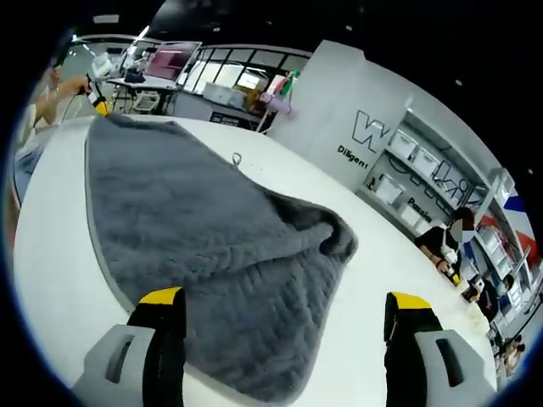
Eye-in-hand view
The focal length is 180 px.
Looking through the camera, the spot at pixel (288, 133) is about 267.7 centimetres away.
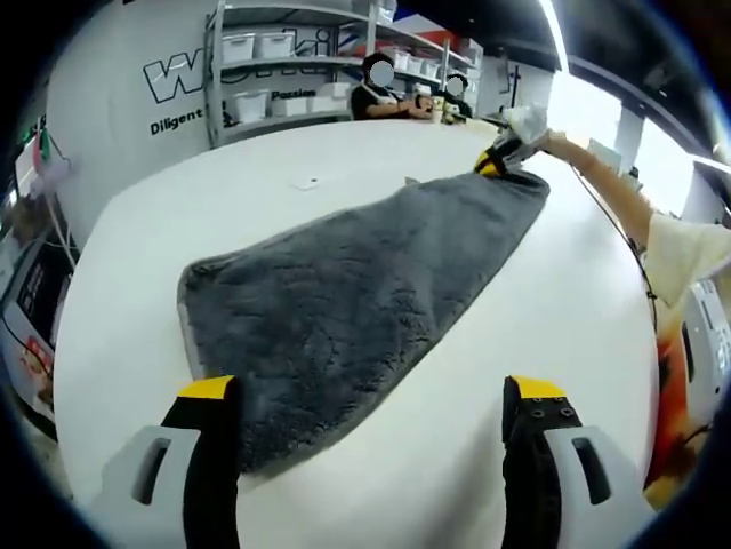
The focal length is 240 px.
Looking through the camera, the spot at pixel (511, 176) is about 43.7 centimetres away.
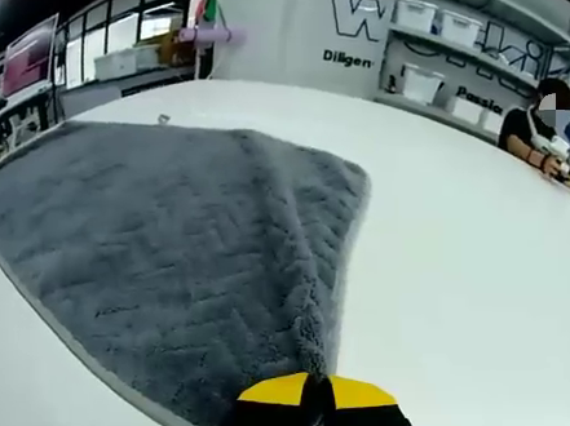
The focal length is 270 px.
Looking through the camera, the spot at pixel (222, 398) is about 9.8 centimetres away.
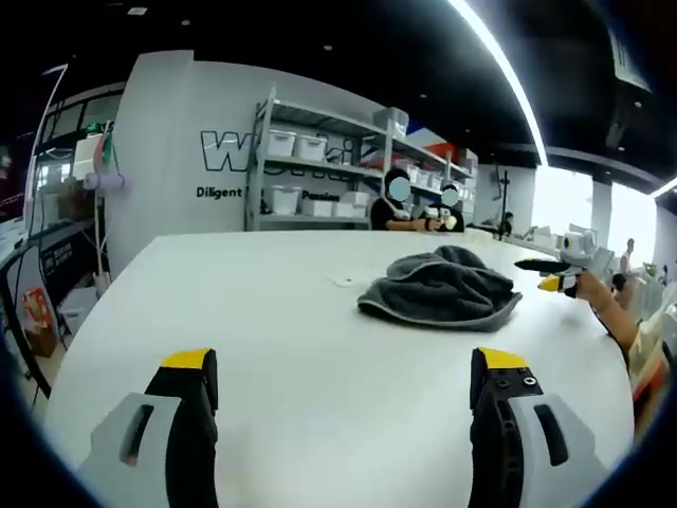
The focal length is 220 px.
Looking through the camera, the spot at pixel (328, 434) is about 12.2 centimetres away.
